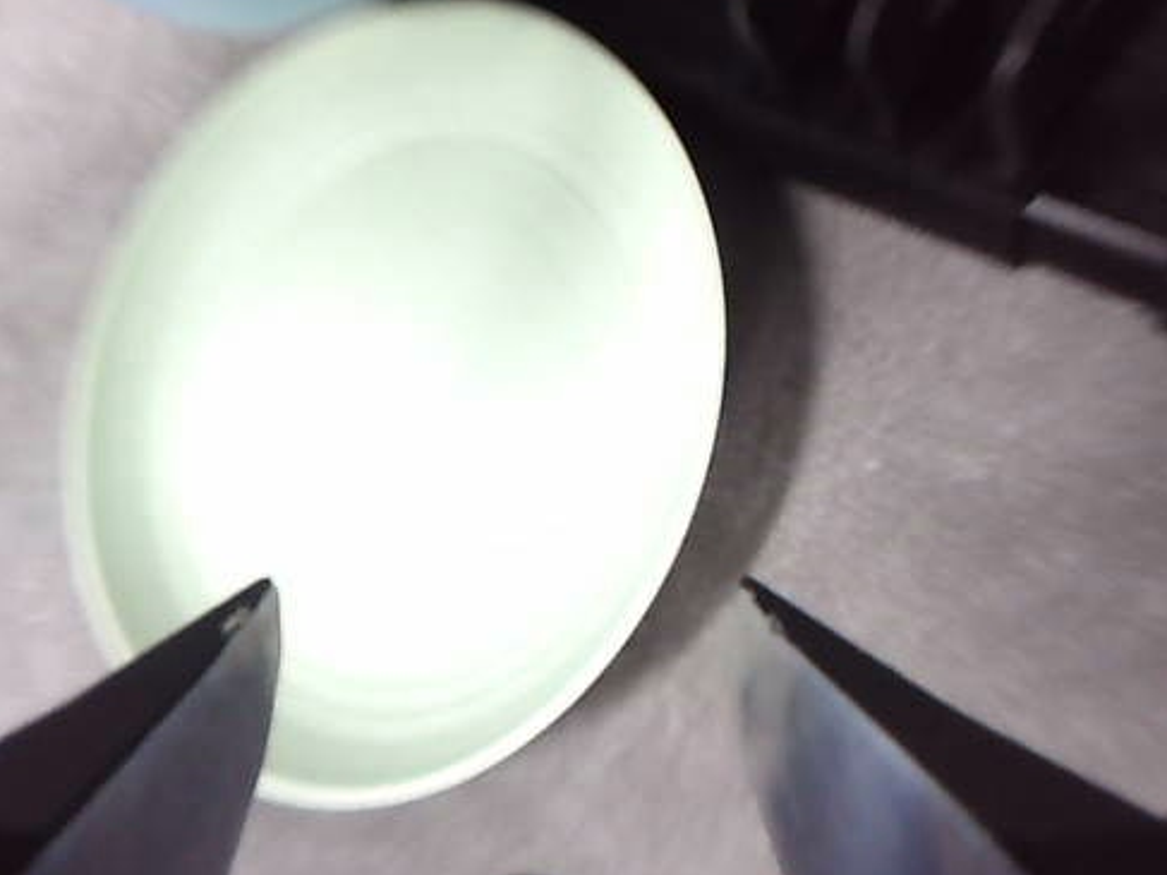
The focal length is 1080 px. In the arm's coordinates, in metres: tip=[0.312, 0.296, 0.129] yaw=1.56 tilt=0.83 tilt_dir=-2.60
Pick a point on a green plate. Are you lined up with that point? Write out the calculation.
Green plate: at (406, 375)
Spot straight below the gripper: (772, 667)
Offset right in the image ≈ -0.096 m
Offset up in the image ≈ 0.080 m
Image right, in the arm's axes = (cos(yaw), sin(yaw)) = (cos(1.56), sin(1.56)) = (0.011, 1.000)
Image up, in the arm's axes = (-sin(yaw), cos(yaw)) = (-1.000, 0.011)
Move = offset right * image right + offset up * image up = -0.096 * (0.011, 1.000) + 0.080 * (-1.000, 0.011) = (-0.081, -0.095) m
Goal = tip + move = (0.312, 0.296) + (-0.081, -0.095) = (0.231, 0.201) m
Distance to move = sqrt((-0.081)^2 + (-0.095)^2) = 0.125 m
Lined up (within 0.02 m)? 0.125 >= 0.02, so no
